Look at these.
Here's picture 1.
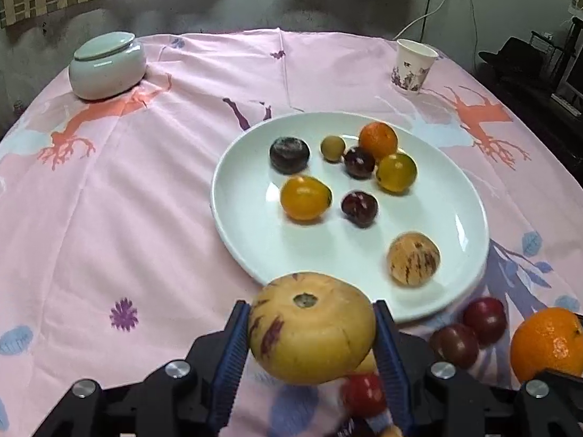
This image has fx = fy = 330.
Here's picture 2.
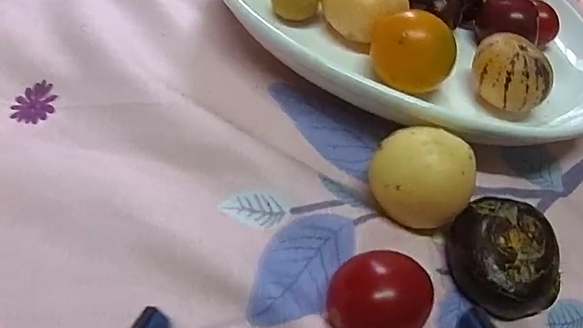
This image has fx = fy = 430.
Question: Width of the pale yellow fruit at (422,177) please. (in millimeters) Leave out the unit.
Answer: 36

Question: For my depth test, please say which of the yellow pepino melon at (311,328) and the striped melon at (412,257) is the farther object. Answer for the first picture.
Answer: striped melon

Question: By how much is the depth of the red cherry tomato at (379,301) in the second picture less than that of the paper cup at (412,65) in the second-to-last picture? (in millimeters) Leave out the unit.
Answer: 349

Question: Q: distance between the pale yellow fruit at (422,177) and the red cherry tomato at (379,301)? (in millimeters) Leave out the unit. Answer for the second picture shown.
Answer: 46

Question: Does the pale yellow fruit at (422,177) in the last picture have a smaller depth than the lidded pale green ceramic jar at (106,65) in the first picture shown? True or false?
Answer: True

